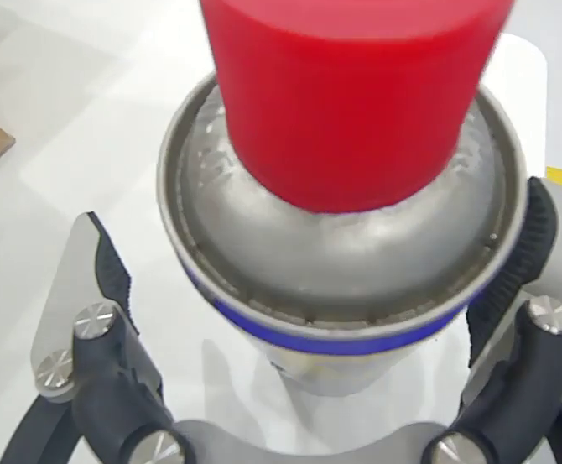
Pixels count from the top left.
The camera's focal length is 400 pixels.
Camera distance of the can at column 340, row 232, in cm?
7 cm
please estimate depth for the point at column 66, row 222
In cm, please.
25 cm
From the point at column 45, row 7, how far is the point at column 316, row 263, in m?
0.40 m
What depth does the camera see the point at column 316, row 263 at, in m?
0.08 m
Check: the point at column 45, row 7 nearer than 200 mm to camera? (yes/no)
No
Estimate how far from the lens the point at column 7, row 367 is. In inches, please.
9 in
